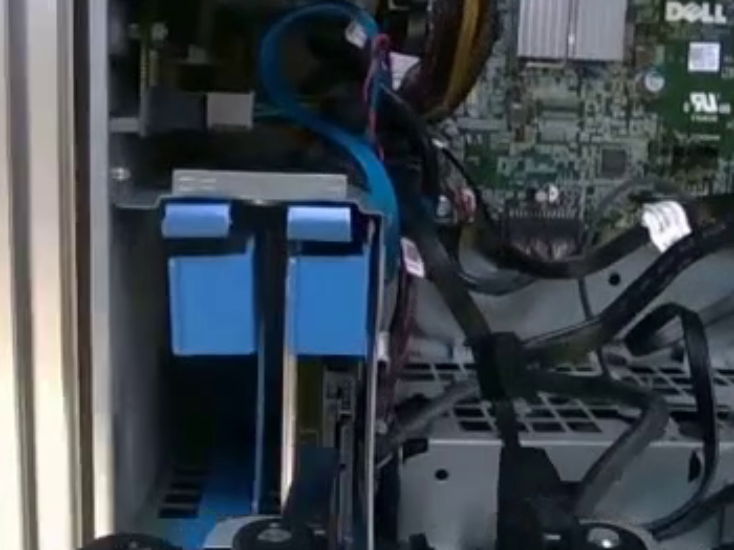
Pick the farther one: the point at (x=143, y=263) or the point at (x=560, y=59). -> the point at (x=560, y=59)
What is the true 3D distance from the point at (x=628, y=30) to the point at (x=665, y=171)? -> 0.062 meters
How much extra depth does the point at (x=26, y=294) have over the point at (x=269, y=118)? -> 0.104 meters
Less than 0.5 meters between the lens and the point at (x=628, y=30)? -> yes
